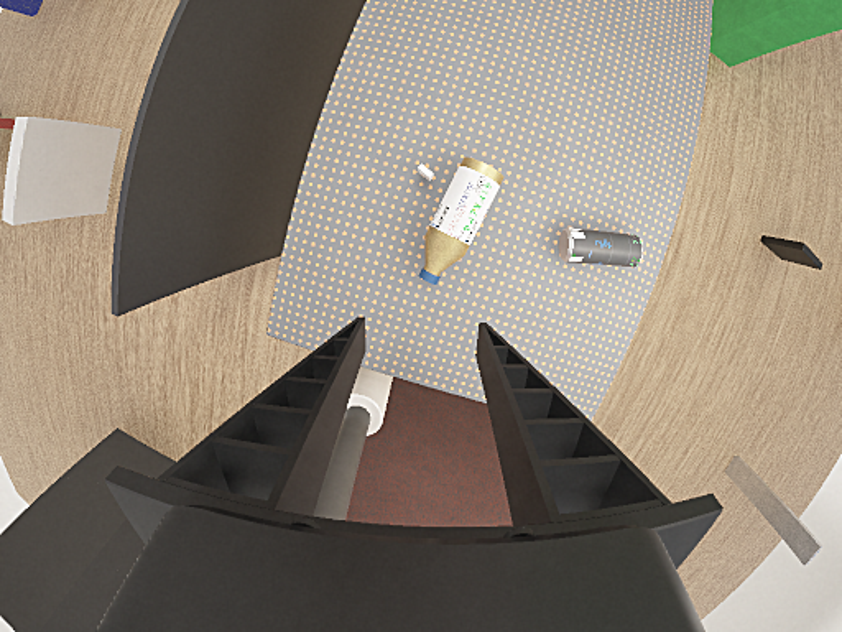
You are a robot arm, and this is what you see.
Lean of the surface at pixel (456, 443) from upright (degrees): 0
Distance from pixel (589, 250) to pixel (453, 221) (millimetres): 210
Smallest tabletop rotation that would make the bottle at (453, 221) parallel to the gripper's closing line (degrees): 67
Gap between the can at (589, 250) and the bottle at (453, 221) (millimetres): 120
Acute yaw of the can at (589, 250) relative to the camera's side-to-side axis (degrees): 1
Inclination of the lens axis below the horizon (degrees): 74
